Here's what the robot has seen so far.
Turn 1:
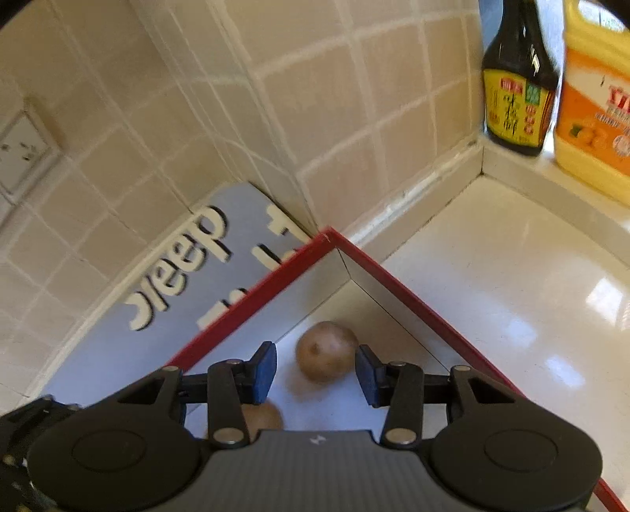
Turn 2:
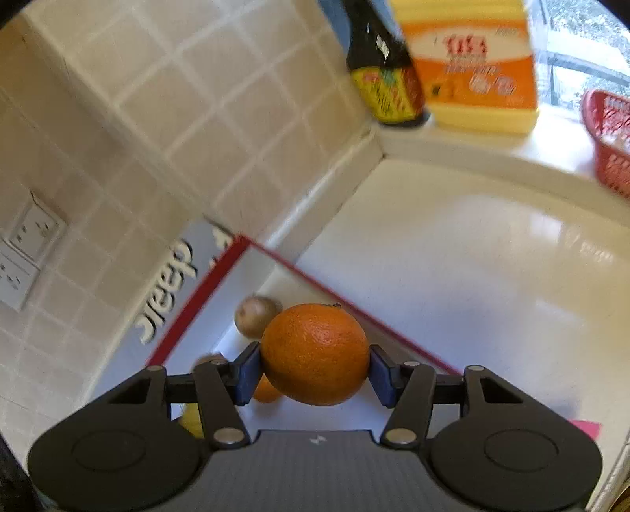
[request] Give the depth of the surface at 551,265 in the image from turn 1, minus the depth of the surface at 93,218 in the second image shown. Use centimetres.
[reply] -12.5 centimeters.
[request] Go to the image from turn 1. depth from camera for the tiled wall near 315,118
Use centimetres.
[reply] ~17.0 centimeters.
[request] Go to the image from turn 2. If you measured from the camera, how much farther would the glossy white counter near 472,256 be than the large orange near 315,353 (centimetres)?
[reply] ~14.8 centimeters.
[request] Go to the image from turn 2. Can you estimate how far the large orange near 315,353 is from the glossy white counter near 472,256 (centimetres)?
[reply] ~22.0 centimeters.
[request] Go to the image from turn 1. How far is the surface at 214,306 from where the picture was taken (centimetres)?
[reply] ~28.5 centimeters.
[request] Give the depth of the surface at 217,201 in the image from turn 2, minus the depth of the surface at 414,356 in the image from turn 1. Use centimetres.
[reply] 9.1 centimeters.
